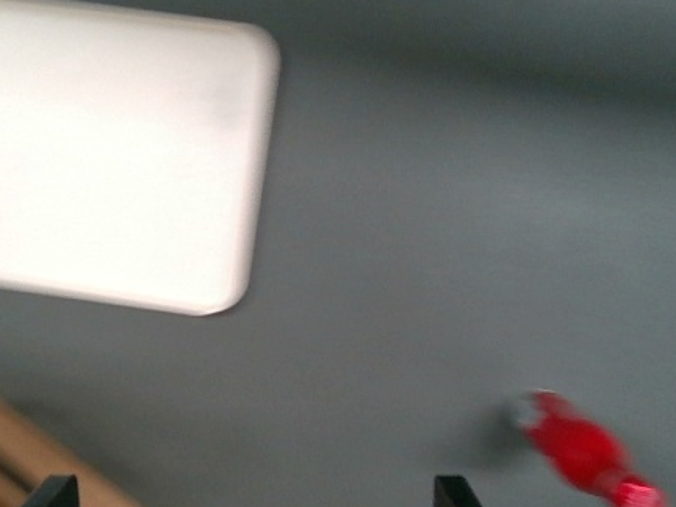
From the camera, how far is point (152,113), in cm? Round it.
57 centimeters
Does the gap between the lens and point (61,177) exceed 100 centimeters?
No
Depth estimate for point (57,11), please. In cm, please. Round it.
56 centimeters
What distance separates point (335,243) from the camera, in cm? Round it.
58 centimeters
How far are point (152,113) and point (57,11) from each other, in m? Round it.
0.13 meters
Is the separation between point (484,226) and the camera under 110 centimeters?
Yes
